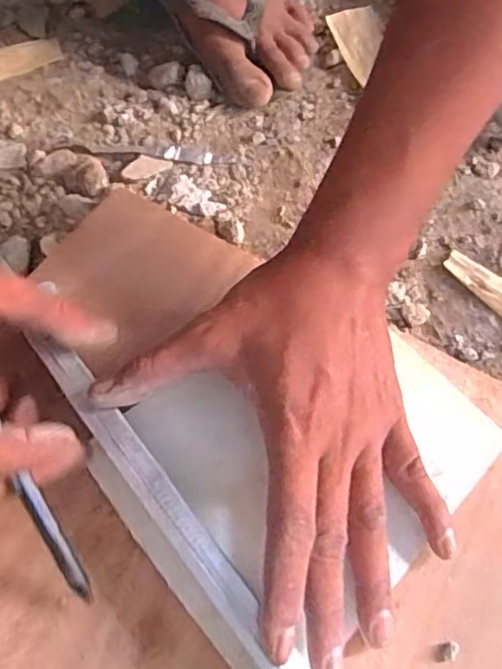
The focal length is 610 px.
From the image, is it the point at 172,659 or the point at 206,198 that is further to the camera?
the point at 206,198

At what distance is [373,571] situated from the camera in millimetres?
287

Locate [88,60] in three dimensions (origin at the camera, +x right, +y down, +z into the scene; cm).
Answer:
(-13.7, -23.2, 49.6)

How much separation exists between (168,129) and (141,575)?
304mm

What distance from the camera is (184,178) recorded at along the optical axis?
1.410 ft

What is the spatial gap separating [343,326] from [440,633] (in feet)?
0.463

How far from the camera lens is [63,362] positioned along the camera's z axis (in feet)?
1.041

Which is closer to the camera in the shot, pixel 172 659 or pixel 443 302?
pixel 172 659

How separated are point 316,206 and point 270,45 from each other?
0.233 m

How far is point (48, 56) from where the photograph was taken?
0.501 metres

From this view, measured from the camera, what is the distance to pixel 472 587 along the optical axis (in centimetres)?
29.5

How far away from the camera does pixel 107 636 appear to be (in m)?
0.297

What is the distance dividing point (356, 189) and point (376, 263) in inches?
1.51

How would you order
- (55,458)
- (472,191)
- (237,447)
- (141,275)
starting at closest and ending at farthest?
(55,458) < (237,447) < (141,275) < (472,191)

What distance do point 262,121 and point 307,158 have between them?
0.053 meters

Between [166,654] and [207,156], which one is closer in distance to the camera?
[166,654]

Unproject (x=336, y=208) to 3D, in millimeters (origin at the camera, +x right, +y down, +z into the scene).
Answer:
(40, -60, 278)

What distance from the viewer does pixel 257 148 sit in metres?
0.441

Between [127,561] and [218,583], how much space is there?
56 mm

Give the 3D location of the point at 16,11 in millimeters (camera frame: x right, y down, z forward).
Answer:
(-208, -286, 520)

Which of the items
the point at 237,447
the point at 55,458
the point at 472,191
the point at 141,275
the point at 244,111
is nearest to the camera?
the point at 55,458

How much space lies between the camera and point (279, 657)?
0.252 meters

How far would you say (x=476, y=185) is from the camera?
16.19 inches
